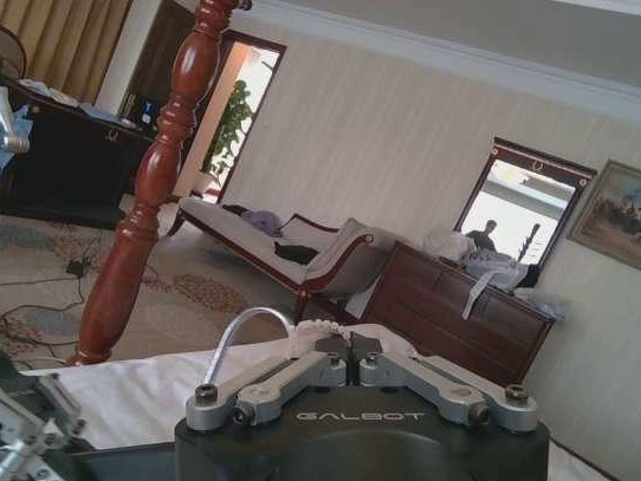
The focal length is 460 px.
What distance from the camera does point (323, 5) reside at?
4232 mm

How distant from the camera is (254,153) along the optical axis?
15.772 feet

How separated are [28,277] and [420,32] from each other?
339.6 cm

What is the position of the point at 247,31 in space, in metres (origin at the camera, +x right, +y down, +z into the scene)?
(-0.793, -2.284, 5.018)

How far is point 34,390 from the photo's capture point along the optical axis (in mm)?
332

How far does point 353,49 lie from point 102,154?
7.993ft

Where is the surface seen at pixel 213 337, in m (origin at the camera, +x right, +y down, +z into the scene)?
(-0.613, 0.556, 2.652)

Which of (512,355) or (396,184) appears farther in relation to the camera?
(396,184)

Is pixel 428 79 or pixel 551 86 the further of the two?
pixel 428 79

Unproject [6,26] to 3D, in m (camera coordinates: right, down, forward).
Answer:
(-2.839, -1.939, 4.147)

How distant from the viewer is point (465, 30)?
3.44 meters

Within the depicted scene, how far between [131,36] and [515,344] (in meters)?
4.55

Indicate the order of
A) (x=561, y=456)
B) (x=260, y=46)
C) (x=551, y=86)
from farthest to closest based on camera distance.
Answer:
(x=260, y=46), (x=551, y=86), (x=561, y=456)

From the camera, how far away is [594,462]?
307.0cm

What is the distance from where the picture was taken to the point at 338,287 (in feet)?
11.63

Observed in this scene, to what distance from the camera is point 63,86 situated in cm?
468.7

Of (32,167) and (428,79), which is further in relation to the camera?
(428,79)

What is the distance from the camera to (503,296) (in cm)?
300.5

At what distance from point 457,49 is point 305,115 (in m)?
1.51

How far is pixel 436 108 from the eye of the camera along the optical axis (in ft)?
12.71

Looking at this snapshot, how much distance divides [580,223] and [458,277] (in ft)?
3.19

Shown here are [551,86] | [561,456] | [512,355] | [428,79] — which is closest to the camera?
[561,456]

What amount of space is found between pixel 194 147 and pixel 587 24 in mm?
4110
